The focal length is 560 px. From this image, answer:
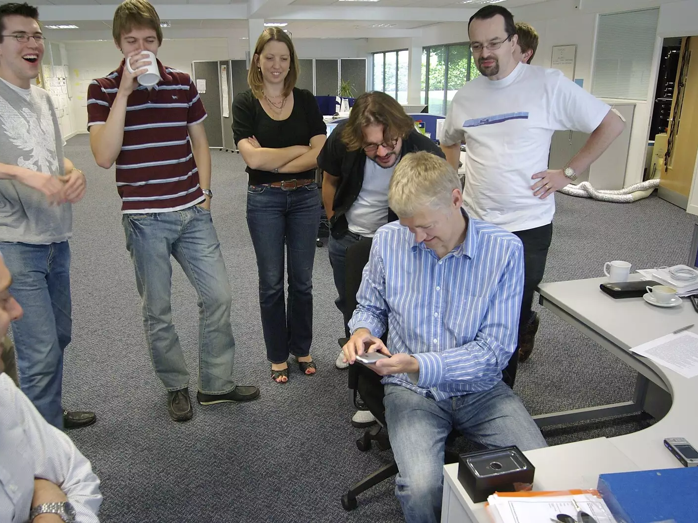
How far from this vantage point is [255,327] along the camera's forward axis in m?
3.29

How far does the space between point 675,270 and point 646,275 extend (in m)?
0.10

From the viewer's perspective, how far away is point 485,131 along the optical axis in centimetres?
222

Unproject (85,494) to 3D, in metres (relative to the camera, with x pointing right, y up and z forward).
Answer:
(-0.53, -0.47, 1.10)

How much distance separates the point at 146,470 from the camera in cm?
207

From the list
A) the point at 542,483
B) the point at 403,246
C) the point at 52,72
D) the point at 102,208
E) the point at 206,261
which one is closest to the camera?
the point at 542,483

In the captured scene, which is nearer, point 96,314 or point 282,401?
point 282,401

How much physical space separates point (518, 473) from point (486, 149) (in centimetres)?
144

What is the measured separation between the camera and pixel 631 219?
19.0 ft

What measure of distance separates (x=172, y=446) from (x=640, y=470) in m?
1.70

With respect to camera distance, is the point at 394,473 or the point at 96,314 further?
the point at 96,314

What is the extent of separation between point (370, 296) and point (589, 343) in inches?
74.0

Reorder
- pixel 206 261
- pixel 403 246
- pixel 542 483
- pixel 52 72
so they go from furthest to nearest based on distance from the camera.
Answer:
pixel 52 72 → pixel 206 261 → pixel 403 246 → pixel 542 483

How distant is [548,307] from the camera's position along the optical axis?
2102 mm

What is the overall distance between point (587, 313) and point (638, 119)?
20.0 feet

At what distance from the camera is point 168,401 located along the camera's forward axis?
240 centimetres

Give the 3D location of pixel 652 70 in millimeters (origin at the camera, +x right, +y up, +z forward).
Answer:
(3591, 2267, 6685)

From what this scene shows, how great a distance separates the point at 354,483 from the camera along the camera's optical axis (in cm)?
200

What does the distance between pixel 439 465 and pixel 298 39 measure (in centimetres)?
1641

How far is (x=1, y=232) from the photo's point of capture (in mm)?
1737

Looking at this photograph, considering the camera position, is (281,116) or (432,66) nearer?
(281,116)

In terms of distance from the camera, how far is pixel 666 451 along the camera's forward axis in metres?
1.21

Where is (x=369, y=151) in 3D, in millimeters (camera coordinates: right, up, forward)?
(75, 413, 2083)
